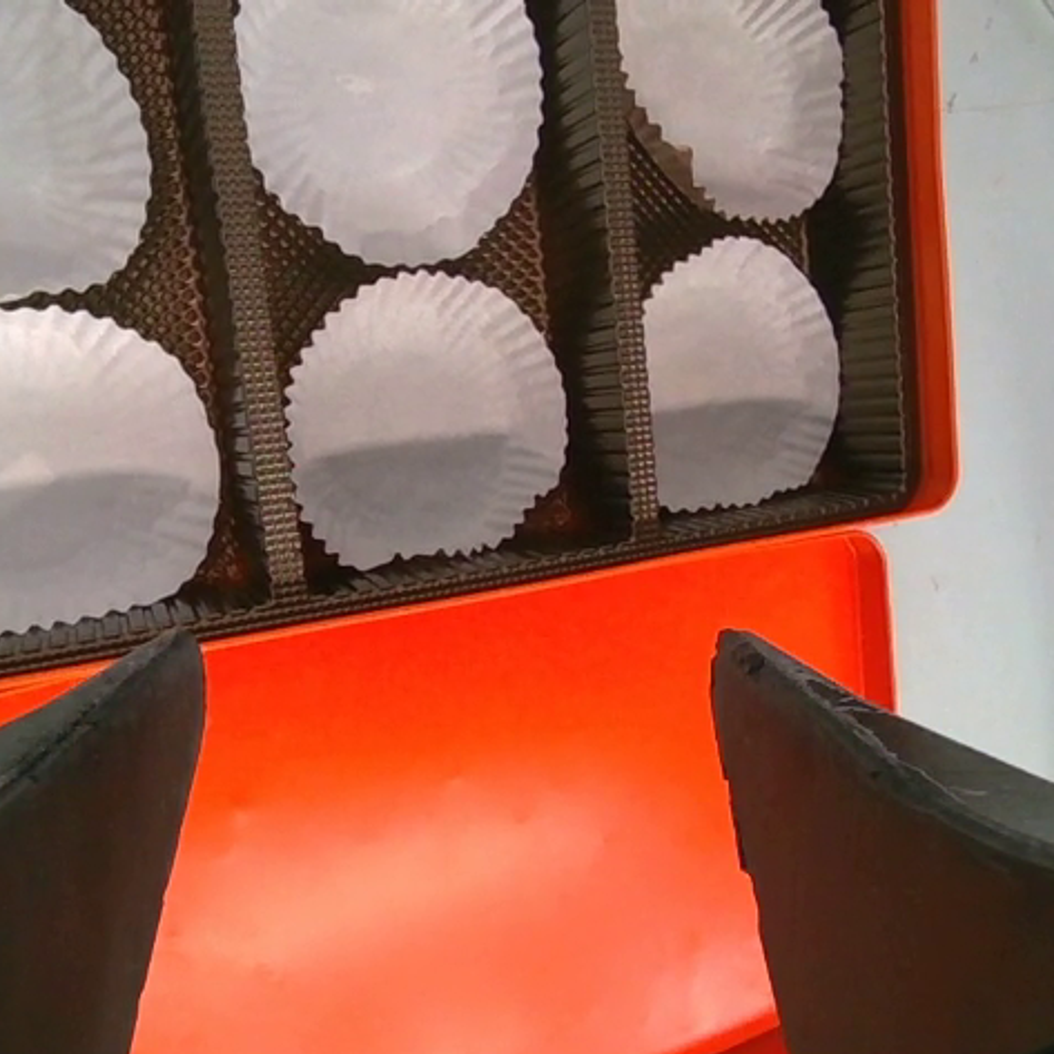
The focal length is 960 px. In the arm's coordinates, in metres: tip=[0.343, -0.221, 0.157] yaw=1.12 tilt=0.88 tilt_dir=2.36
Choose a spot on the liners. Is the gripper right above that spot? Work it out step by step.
Liners: pixel (424, 417)
Spot straight below the gripper: (312, 585)
Gap right in the image ~ 0.043 m
Gap up in the image ~ 0.045 m
Image right, in the arm's axes = (cos(yaw), sin(yaw)) = (cos(1.12), sin(1.12)) = (0.436, 0.900)
Image up, in the arm's axes = (-sin(yaw), cos(yaw)) = (-0.900, 0.436)
Move = gap right * image right + gap up * image up = 0.043 * (0.436, 0.900) + 0.045 * (-0.900, 0.436) = (-0.022, 0.058) m
New position = tip + move = (0.343, -0.221) + (-0.022, 0.058) = (0.321, -0.163) m
Length of the move = sqrt((-0.022)**2 + 0.058**2) = 0.062 m
Lined up (within 0.02 m)? 0.062 >= 0.02, so no
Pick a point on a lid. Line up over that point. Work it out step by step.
Lid: pixel (451, 890)
Spot straight below the gripper: (312, 585)
Gap right in the image ~ 0.055 m
Gap up in the image ~ -0.108 m
Image right, in the arm's axes = (cos(yaw), sin(yaw)) = (cos(1.12), sin(1.12)) = (0.436, 0.900)
Image up, in the arm's axes = (-sin(yaw), cos(yaw)) = (-0.900, 0.436)
Move = gap right * image right + gap up * image up = 0.055 * (0.436, 0.900) + (-0.108) * (-0.900, 0.436) = (0.121, 0.002) m
New position = tip + move = (0.343, -0.221) + (0.121, 0.002) = (0.464, -0.219) m
Length of the move = sqrt(0.121**2 + 0.002**2) = 0.121 m
Lined up before the move (within 0.02 m)? 0.121 >= 0.02, so no
